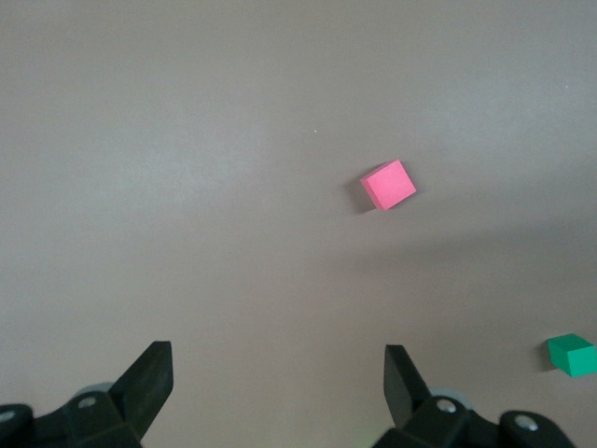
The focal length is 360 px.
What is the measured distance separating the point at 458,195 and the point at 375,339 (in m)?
0.299

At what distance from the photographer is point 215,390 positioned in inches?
26.73

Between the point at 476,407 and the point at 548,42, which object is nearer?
the point at 548,42

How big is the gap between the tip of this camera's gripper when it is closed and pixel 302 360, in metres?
0.540

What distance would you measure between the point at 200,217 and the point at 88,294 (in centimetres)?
25.3

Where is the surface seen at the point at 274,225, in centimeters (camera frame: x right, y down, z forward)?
(-4.7, -0.5, 63.9)

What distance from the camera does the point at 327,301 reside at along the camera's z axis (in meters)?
0.658

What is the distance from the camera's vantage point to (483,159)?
0.626 m

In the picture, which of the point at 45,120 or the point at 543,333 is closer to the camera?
the point at 45,120

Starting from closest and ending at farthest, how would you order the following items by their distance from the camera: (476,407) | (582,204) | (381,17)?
(381,17)
(582,204)
(476,407)

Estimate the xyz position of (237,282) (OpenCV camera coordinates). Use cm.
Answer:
(-11.5, 9.8, 65.2)

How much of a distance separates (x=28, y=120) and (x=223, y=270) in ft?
1.373

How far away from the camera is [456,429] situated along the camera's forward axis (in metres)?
0.095

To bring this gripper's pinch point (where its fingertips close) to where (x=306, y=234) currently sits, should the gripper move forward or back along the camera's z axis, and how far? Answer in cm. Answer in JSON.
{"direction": "forward", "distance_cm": 47.7}

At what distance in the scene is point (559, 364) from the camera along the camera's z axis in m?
0.646

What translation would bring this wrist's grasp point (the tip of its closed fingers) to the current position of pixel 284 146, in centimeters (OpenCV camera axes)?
(-1.9, -20.3, 45.8)

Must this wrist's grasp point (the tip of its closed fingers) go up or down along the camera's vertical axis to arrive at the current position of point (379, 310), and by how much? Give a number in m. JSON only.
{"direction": "down", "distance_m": 0.088}

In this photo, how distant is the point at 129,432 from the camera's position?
8.9 centimetres

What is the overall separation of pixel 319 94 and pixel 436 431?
0.588 metres

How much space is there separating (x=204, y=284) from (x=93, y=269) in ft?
0.662

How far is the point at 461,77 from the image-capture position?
1.998 feet

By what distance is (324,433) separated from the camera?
69.1 centimetres

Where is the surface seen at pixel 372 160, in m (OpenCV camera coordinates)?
(0.123, -0.118, 0.626)

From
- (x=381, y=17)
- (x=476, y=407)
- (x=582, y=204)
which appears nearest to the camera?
(x=381, y=17)

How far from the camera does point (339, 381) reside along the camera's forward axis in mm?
677

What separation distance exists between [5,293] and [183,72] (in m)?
0.513
